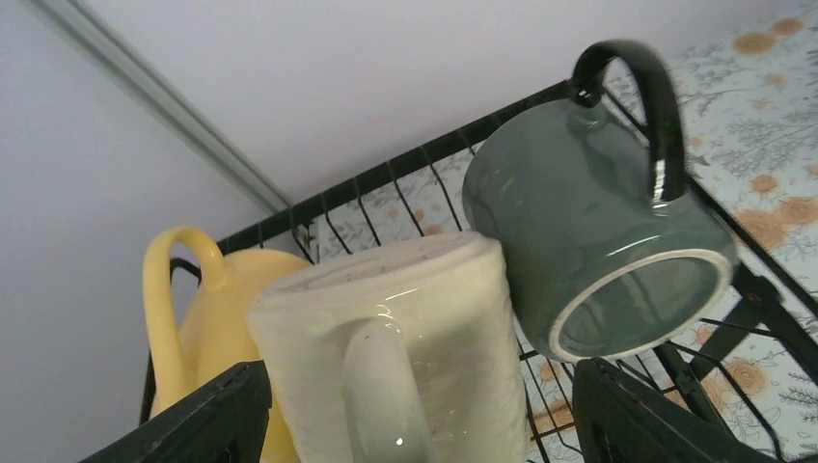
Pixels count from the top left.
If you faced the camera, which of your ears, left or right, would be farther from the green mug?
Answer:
right
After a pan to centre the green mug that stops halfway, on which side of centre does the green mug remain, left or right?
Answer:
right
